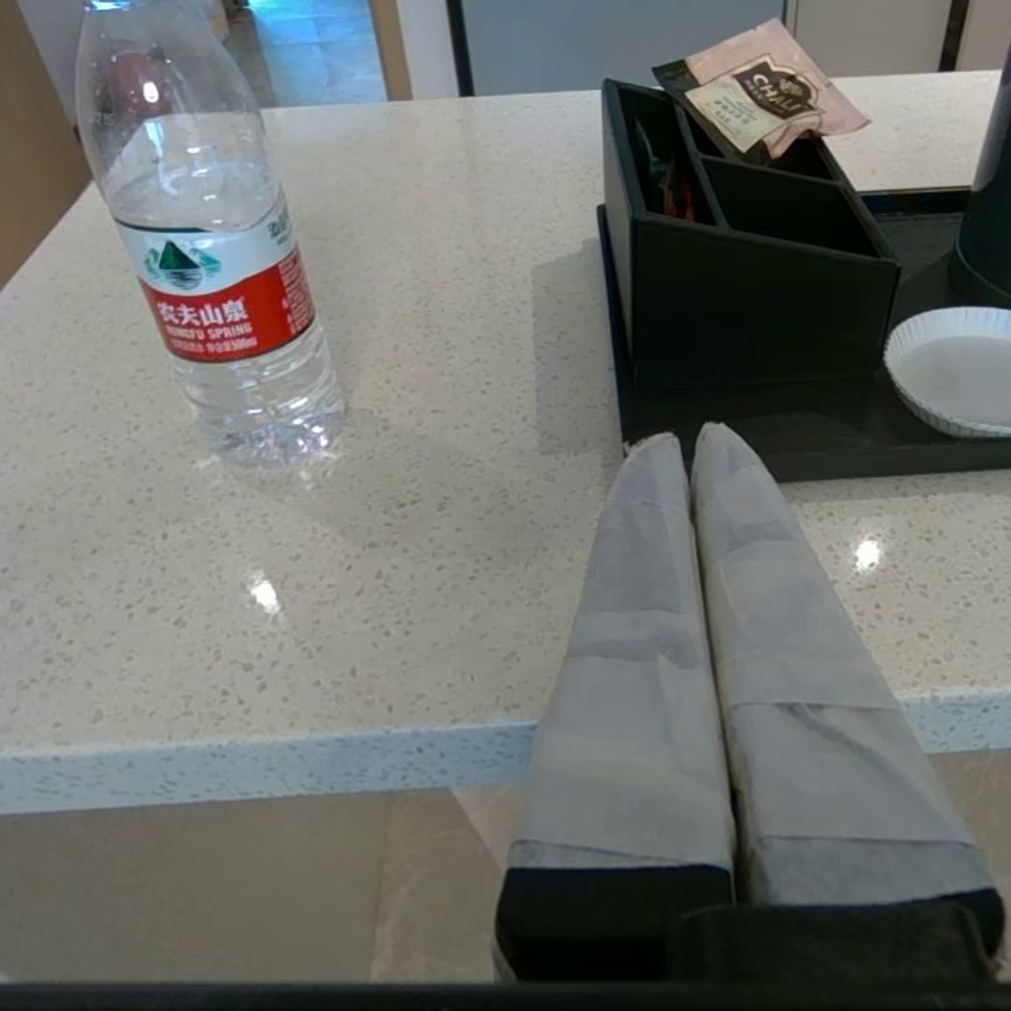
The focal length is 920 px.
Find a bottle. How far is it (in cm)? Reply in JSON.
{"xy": [169, 110], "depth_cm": 30.9}
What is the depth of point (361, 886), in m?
1.061
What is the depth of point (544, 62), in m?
1.758
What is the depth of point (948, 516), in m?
0.380
